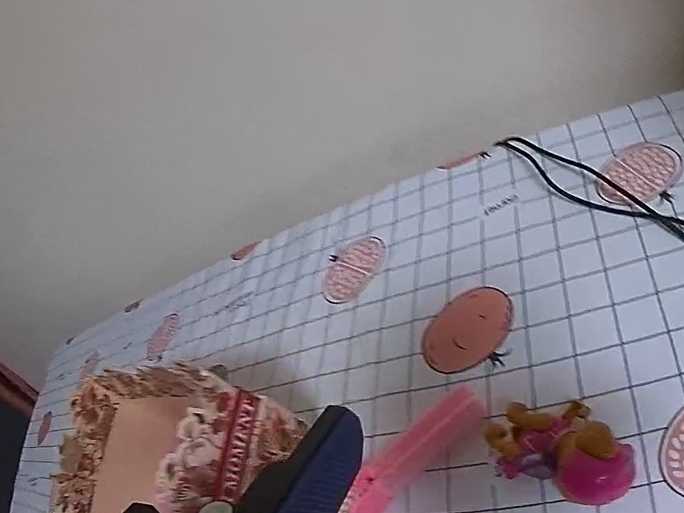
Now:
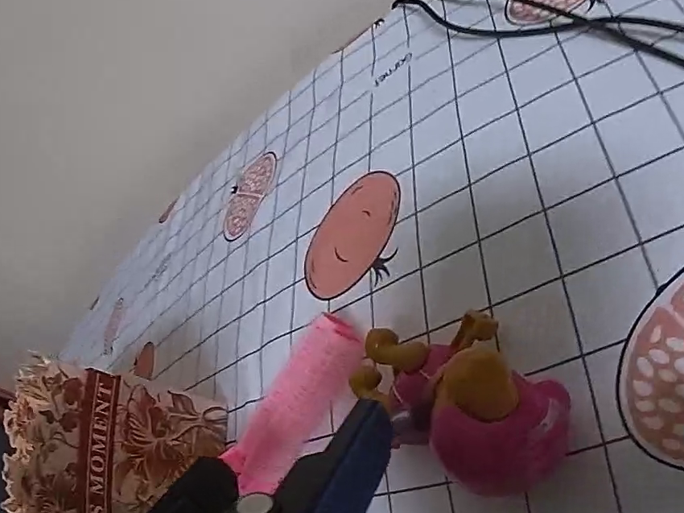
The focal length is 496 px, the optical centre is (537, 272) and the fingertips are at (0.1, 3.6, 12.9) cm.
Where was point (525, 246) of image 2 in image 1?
[607, 365]
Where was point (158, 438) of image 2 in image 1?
[283, 452]
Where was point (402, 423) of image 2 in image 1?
[533, 461]
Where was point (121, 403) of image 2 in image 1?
[260, 419]
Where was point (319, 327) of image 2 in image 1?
[458, 393]
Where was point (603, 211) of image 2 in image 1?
[659, 351]
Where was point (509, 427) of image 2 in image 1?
[611, 465]
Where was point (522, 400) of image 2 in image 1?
[619, 451]
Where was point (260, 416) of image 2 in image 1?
[394, 448]
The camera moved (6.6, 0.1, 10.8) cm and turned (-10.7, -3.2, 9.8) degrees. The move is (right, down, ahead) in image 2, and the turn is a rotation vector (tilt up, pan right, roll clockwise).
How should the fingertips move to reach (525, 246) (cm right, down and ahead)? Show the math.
Same point in image 1: (607, 365)
Lens distortion: small
Without the rotation = (607, 365) rotated by (10.7, 3.2, -9.8) degrees = (641, 257)
Disparity in x = 641 - 525 = 116 px
Pixels from centre = 641 - 537 = 104 px
Depth = (focal length * move right - pixels from centre * move ahead) / disparity = (496 * 6.6 - 104 * 10.8) / 116 = (3273.6 - 1123.2) / 116 = 2150.4 / 116 = 18.5 cm
Right of the camera = (x - centre x) * depth / focal length = (525 - 537) * 18.5 / 496 = -0.4 cm
Down from the camera = (y - centre y) * depth / focal length = (246 - 272) * 18.5 / 496 = -1.0 cm
From the fingertips = (right, down, depth) - fingertips = (-0.4, -1.0, 18.5) - (0.1, 3.6, 12.9) = (-0.5, -4.6, 5.6) cm
Would closing now pinch that exact spot? no
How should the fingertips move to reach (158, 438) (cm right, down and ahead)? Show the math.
Same point in image 1: (283, 452)
Lens distortion: too large to triangulate
Depth ~ 18.8 cm
Right of the camera ~ -19.5 cm
Down from the camera ~ 8.5 cm
From the fingertips = (right, down, depth) - fingertips = (-19.5, 8.5, 18.8) - (0.1, 3.6, 12.9) = (-19.6, 4.9, 5.9) cm
Would closing now pinch that exact spot? no
